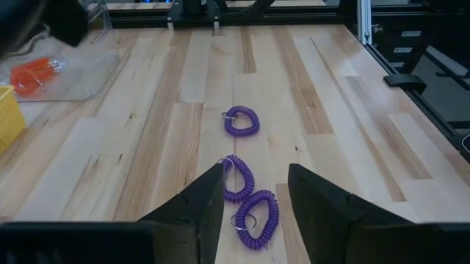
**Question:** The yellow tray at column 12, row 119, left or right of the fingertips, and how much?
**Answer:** 29.6 cm to the left

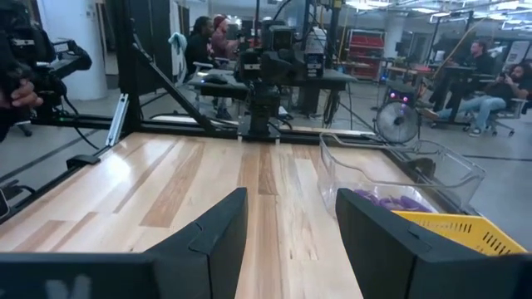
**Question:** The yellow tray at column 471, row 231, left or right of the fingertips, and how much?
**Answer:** 29.0 cm to the right

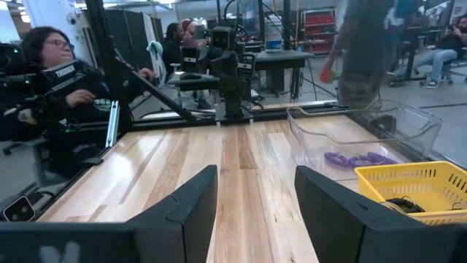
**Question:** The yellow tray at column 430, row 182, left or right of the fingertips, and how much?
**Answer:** 30.9 cm to the right

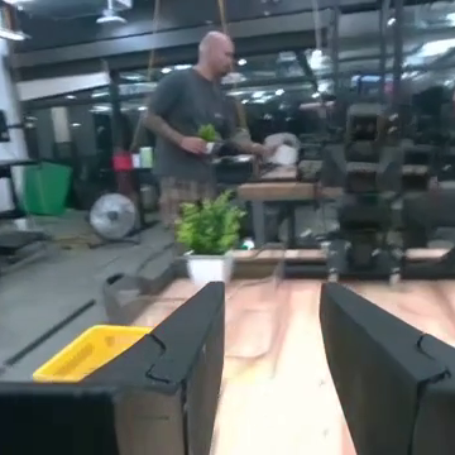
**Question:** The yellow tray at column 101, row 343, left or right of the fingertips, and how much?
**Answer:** 17.8 cm to the left

